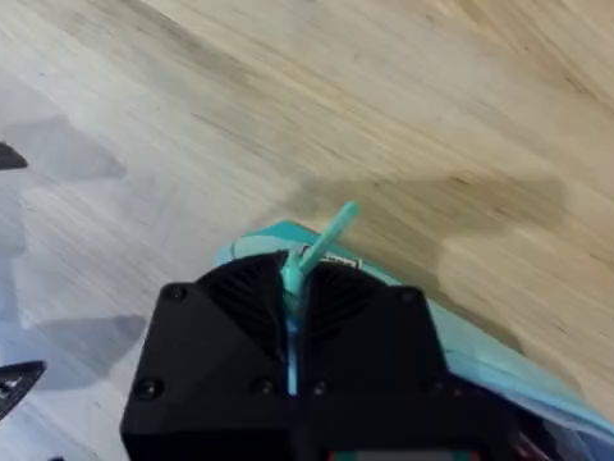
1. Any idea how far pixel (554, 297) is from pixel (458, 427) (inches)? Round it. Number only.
9
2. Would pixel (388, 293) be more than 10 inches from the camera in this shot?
No
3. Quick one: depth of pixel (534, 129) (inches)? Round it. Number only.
11
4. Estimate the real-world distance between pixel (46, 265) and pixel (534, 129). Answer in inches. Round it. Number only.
13
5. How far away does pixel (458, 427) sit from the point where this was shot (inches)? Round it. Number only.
4
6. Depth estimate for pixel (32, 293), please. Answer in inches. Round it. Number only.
13
